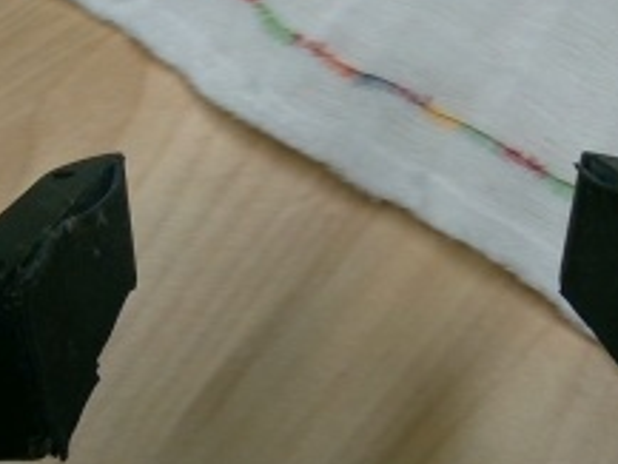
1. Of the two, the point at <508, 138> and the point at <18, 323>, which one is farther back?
The point at <508, 138>
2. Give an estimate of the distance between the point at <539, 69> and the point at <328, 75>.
Around 5.6 cm
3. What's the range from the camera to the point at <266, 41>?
Around 16.4 cm
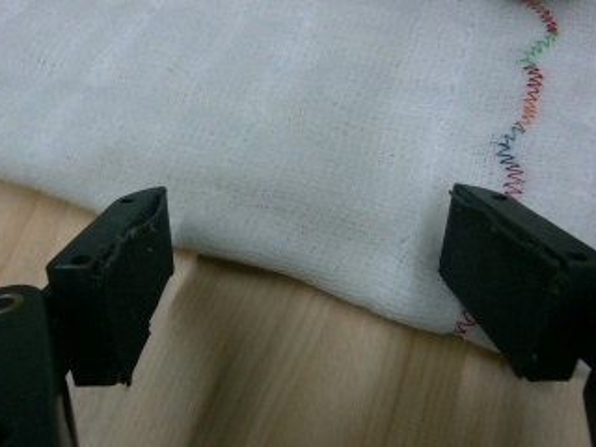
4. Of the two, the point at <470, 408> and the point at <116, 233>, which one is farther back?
The point at <470, 408>
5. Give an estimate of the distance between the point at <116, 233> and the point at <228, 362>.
Around 4.6 cm
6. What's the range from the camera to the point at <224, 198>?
Around 11.6 cm
